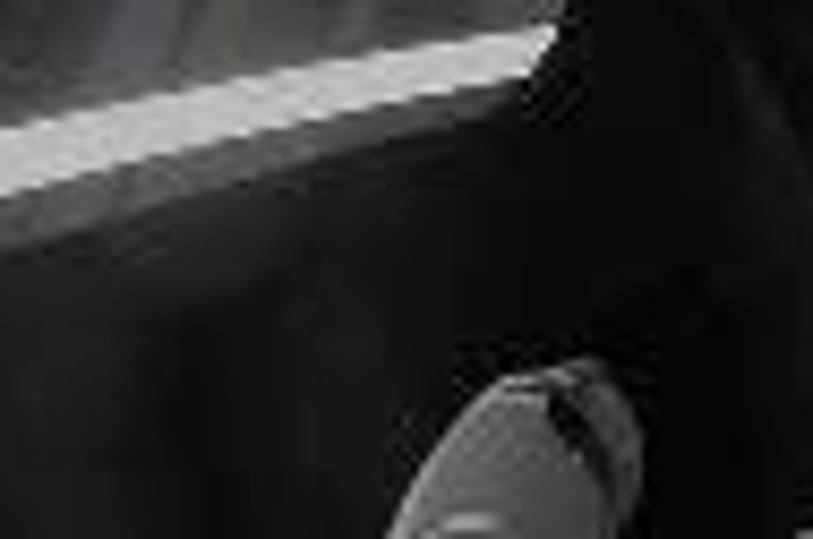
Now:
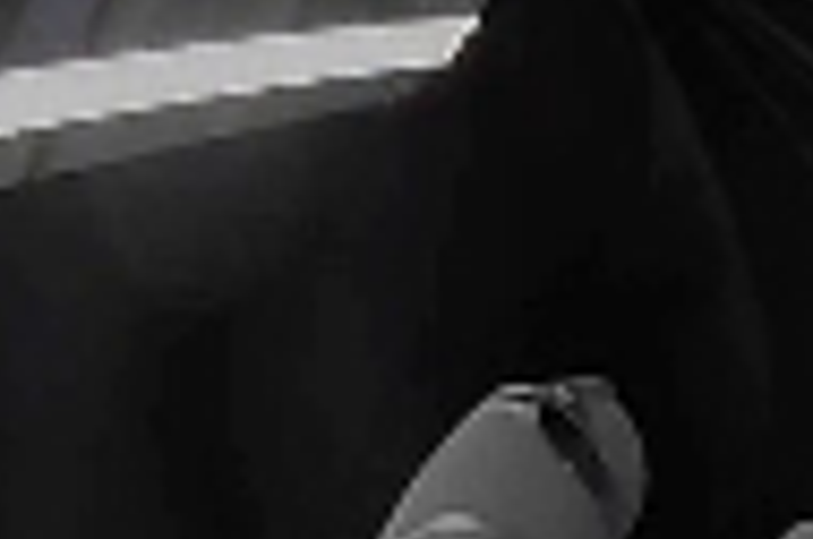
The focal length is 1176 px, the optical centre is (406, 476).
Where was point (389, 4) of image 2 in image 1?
[464, 20]
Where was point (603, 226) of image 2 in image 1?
[695, 229]
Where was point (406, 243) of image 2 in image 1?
[498, 258]
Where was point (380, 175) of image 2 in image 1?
[466, 193]
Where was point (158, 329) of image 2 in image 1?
[253, 357]
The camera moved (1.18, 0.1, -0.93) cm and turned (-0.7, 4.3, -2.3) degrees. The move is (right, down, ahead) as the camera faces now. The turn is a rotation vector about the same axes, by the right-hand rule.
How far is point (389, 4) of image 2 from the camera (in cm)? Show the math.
Match in image 1: (464, 20)
Lens distortion: too large to triangulate
Estimated depth ≈ 384.4 cm
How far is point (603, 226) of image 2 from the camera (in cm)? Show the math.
Match in image 1: (695, 229)
Lens distortion: too large to triangulate
Estimated depth ≈ 121.1 cm
